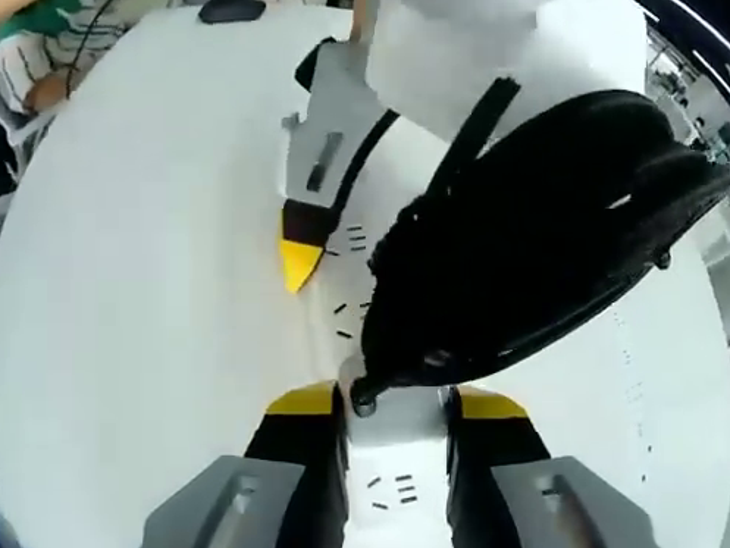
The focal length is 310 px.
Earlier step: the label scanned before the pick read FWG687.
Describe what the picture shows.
A gripper with yellow and black fingertips is at a bulky black object over a white table, with another yellow-tipped gripper and a white object nearby.
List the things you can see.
gripper jaws, another gripper, black object, white object, white table
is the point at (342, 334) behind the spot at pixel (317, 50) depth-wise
Yep.
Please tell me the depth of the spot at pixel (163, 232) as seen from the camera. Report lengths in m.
I'd say 0.176 m.
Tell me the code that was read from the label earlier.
The label read FWG687.
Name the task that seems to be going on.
handling a black object
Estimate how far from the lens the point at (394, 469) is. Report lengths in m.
Around 0.127 m.
